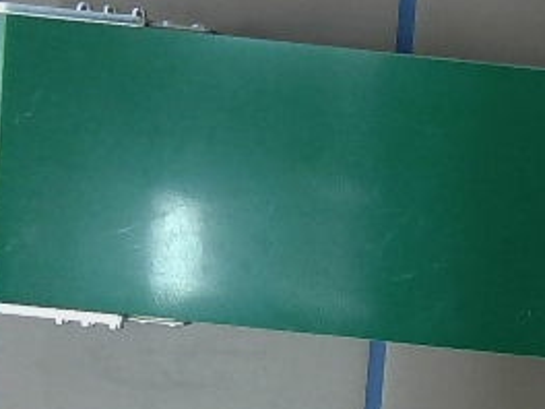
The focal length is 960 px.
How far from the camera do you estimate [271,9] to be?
0.563 meters

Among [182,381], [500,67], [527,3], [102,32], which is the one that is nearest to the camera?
[500,67]

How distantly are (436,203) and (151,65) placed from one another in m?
0.161

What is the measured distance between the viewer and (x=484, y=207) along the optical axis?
47.9 centimetres

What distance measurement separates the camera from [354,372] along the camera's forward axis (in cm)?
56.5

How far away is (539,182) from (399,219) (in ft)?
0.243

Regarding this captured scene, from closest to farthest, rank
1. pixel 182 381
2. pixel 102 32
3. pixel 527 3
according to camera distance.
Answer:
pixel 102 32 < pixel 527 3 < pixel 182 381

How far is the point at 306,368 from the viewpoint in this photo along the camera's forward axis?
0.570 meters

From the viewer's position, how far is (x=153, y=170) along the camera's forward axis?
50.6 cm

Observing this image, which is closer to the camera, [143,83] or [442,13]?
[143,83]

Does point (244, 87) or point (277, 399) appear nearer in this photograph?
point (244, 87)

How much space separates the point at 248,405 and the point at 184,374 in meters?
0.043

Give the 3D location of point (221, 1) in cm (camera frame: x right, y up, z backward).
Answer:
(-2.8, 11.7, -56.8)

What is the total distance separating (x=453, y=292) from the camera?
483 mm

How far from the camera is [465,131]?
0.479m

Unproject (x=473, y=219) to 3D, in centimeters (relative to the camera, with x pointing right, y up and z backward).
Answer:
(10.2, -0.8, -48.0)

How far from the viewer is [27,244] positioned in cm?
51.9

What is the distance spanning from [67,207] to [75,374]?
12.8 cm

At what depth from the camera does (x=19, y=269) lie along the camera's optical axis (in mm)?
520

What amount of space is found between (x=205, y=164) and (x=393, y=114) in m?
0.100

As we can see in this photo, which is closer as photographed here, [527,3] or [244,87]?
[244,87]

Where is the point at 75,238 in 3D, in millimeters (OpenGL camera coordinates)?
(-101, -18, -514)

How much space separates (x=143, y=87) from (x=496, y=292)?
0.208 metres
